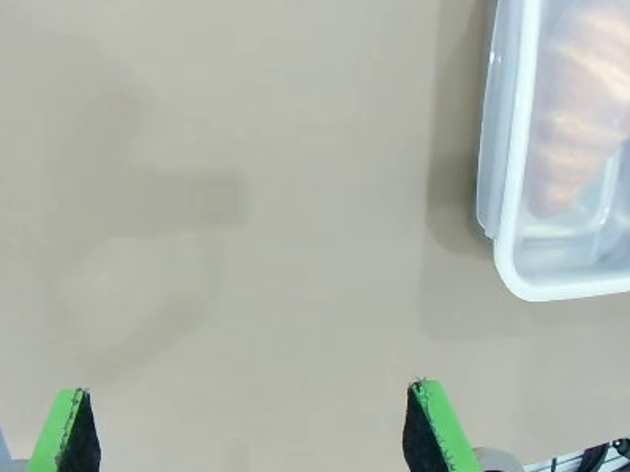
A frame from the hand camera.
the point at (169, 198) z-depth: 29 cm
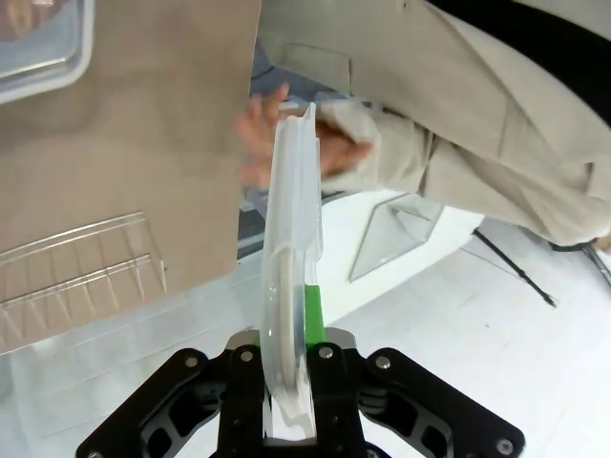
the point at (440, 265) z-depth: 226 cm
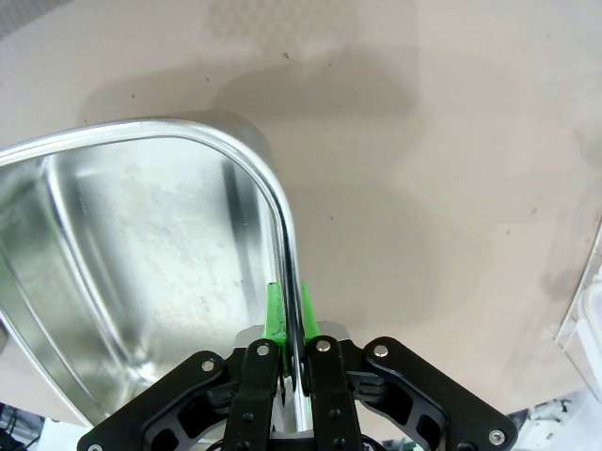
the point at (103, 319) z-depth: 24 cm
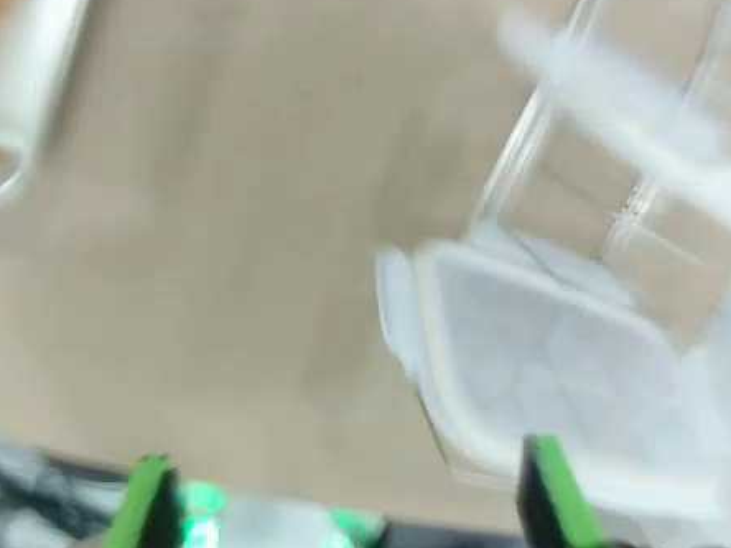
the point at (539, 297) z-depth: 32 cm
